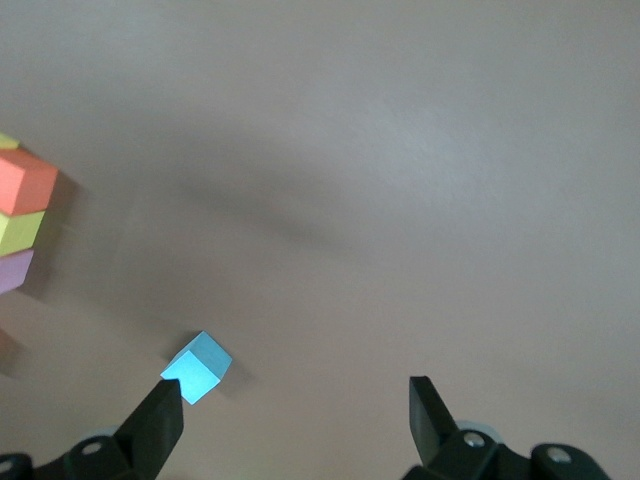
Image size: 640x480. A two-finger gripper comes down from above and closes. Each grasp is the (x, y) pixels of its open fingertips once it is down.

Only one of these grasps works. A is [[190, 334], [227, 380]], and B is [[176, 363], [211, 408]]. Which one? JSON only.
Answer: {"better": "A", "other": "finger_hits_object"}

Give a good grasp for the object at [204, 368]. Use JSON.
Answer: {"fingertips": [[174, 349], [221, 383]]}

